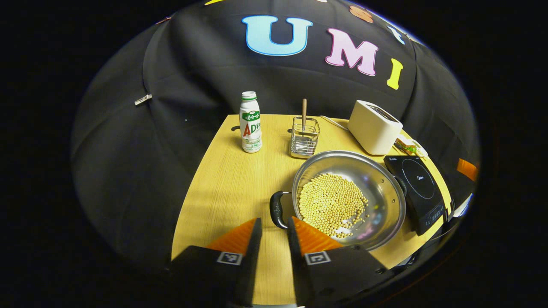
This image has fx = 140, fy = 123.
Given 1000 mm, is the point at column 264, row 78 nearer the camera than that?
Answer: Yes.
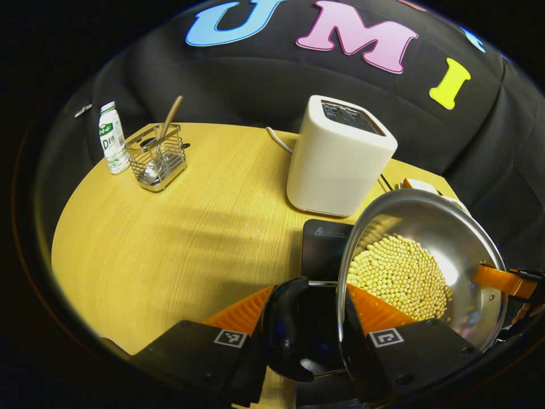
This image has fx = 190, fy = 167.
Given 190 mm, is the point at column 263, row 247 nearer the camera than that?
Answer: No.
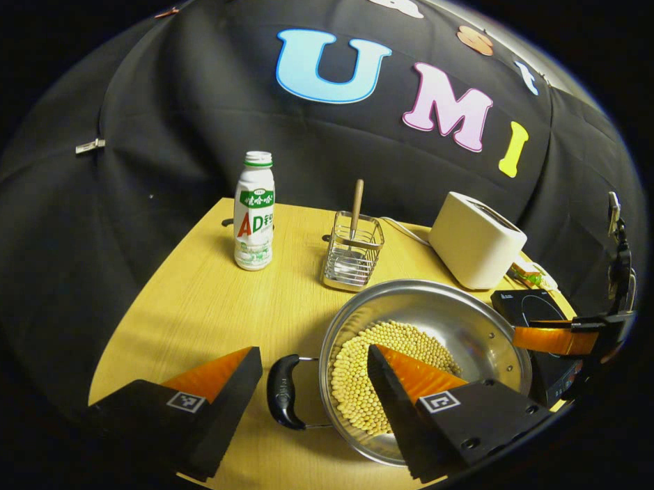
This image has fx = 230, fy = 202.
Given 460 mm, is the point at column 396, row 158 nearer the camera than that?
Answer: No.
